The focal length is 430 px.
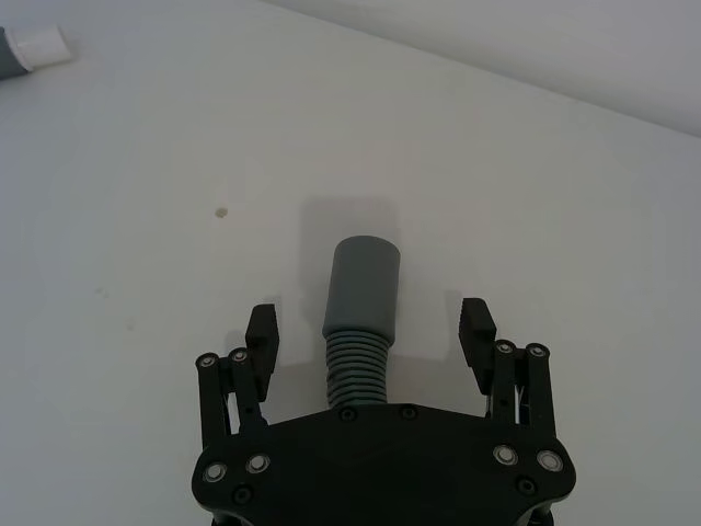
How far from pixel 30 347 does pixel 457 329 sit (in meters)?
0.18

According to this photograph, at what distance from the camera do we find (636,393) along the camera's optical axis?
0.17 m

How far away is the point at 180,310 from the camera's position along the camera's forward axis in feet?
0.60

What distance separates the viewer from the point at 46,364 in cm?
17.1

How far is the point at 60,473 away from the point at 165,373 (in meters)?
0.05

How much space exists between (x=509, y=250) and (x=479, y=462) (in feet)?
0.39

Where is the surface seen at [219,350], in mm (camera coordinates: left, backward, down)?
(54, -174, 35)

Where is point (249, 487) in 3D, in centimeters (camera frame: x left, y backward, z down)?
(2.4, -9.8, 5.1)

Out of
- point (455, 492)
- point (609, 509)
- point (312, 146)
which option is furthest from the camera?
point (312, 146)

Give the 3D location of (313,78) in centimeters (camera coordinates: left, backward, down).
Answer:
(2.2, -24.8, -10.7)

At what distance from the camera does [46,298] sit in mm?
184

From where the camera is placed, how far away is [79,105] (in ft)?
0.77

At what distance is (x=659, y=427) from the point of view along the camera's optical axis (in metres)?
0.16

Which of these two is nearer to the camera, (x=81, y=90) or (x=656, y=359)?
(x=656, y=359)

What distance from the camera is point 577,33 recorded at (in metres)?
0.25

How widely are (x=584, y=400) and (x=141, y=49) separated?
0.30 meters

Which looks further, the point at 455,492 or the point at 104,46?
the point at 104,46

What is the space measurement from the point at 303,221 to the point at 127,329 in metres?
0.09

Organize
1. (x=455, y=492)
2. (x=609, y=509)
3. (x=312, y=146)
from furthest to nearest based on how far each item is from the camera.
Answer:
1. (x=312, y=146)
2. (x=609, y=509)
3. (x=455, y=492)

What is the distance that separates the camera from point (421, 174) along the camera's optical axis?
0.710 ft

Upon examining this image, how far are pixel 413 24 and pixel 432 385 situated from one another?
9.60 inches

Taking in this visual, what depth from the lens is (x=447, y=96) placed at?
0.24m

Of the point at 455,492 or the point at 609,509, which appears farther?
the point at 609,509
